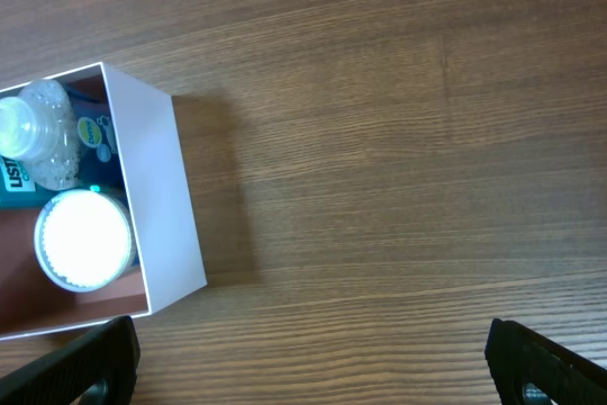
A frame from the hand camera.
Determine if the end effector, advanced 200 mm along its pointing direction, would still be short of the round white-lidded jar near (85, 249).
No
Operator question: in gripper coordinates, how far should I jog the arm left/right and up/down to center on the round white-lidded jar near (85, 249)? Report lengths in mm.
left: 186; down: 81
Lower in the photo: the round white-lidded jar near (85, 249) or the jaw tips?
The jaw tips
